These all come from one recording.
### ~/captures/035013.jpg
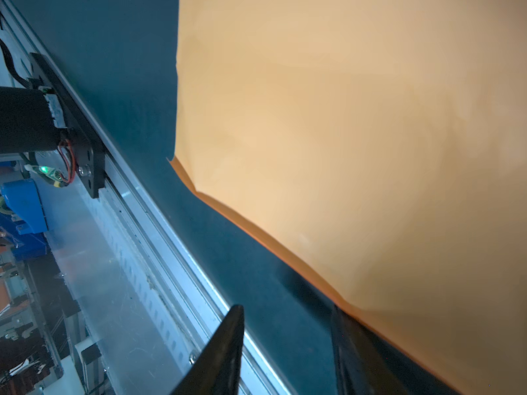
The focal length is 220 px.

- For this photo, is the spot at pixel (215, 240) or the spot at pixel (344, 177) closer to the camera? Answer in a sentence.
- Comparing the spot at pixel (215, 240) and the spot at pixel (344, 177), the smaller distance from the camera belongs to the spot at pixel (344, 177).
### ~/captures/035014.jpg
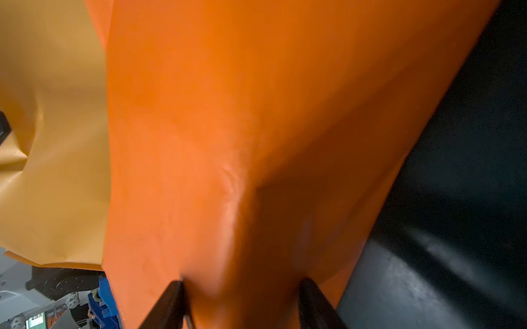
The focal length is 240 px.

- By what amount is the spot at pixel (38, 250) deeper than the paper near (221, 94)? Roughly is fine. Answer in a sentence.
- Seen from the camera, the spot at pixel (38, 250) lies further off than the paper near (221, 94) by about 0.16 metres.
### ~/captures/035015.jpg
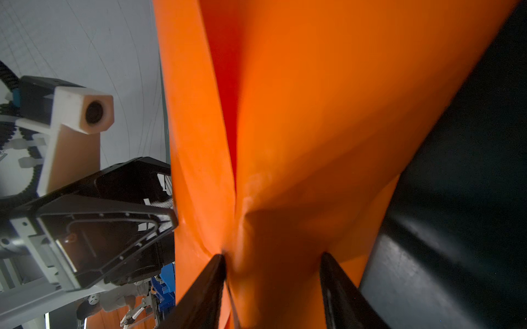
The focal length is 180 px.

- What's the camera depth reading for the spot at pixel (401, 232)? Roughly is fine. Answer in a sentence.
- The estimated depth of the spot at pixel (401, 232) from the camera is 0.10 metres.
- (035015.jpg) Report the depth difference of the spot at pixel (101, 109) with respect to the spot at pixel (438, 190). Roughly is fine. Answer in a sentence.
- The spot at pixel (101, 109) is farther from the camera than the spot at pixel (438, 190) by 0.08 metres.
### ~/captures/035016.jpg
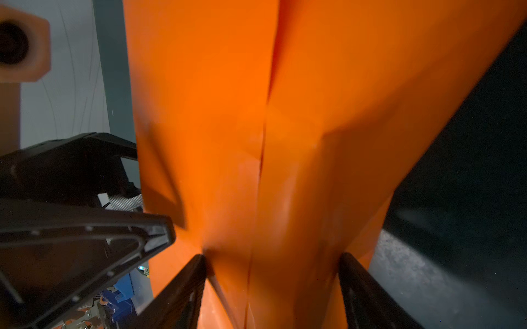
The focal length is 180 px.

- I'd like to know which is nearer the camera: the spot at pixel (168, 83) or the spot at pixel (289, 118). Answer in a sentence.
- Comparing the spot at pixel (168, 83) with the spot at pixel (289, 118), the nearer to the camera is the spot at pixel (289, 118).
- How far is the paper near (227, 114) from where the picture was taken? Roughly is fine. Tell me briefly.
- The depth of the paper near (227, 114) is 0.06 metres.
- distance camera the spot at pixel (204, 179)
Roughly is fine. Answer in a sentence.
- The camera is separated from the spot at pixel (204, 179) by 0.08 metres.
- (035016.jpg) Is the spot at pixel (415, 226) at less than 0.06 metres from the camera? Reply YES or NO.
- NO
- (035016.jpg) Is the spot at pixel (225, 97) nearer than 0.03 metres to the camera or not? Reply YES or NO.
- NO
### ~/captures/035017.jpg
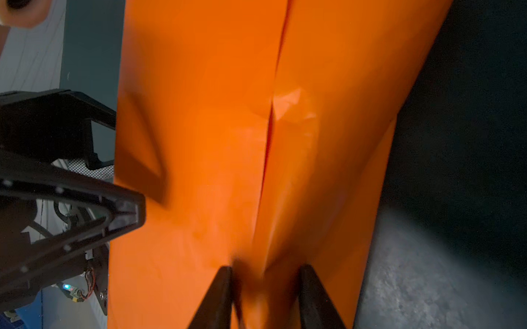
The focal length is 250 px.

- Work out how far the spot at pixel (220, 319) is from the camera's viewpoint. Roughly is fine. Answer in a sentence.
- The spot at pixel (220, 319) has a depth from the camera of 0.07 metres.
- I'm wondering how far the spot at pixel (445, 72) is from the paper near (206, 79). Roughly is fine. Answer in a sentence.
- The 3D distance between the paper near (206, 79) and the spot at pixel (445, 72) comes to 0.11 metres.
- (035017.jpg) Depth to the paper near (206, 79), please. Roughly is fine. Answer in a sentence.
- The paper near (206, 79) appears at a camera distance of 0.09 metres.
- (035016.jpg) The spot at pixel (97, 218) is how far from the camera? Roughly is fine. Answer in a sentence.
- The spot at pixel (97, 218) is at a depth of 0.08 metres.
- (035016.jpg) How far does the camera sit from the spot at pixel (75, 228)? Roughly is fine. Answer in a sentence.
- Judging by eye, the spot at pixel (75, 228) is 0.08 metres from the camera.
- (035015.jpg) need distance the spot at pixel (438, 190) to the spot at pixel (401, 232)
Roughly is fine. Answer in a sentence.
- The spot at pixel (401, 232) lies at a distance from the spot at pixel (438, 190) of about 0.03 metres.
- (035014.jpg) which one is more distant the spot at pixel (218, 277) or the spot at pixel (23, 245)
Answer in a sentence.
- Between the spot at pixel (218, 277) and the spot at pixel (23, 245), the greater distance from the camera belongs to the spot at pixel (23, 245).
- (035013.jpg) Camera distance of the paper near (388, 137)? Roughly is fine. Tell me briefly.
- The depth of the paper near (388, 137) is 0.06 metres.
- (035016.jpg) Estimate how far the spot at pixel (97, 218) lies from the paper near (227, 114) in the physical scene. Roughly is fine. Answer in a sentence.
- The vector from the paper near (227, 114) to the spot at pixel (97, 218) has a length of 0.08 metres.
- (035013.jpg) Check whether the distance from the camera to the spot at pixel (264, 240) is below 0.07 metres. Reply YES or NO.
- NO
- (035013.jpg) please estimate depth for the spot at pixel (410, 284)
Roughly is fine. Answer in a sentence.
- Judging by eye, the spot at pixel (410, 284) is 0.07 metres from the camera.
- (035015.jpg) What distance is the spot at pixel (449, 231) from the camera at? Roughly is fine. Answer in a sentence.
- In camera coordinates, the spot at pixel (449, 231) has a depth of 0.08 metres.
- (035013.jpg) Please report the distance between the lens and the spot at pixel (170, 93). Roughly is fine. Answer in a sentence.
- The distance between the lens and the spot at pixel (170, 93) is 0.14 metres.
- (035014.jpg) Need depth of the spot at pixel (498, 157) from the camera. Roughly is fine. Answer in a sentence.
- The scene depth at the spot at pixel (498, 157) is 0.09 metres.
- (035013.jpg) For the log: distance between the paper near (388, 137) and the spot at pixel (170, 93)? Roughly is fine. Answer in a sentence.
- The distance separating the paper near (388, 137) and the spot at pixel (170, 93) is roughly 0.13 metres.
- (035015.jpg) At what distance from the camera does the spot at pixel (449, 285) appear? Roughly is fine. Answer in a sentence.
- The z-distance from the camera to the spot at pixel (449, 285) is 0.09 metres.
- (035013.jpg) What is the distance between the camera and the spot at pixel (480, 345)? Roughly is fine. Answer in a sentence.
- The distance between the lens and the spot at pixel (480, 345) is 0.06 metres.
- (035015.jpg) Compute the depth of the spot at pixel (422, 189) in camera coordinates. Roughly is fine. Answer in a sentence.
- The spot at pixel (422, 189) appears at a camera distance of 0.09 metres.
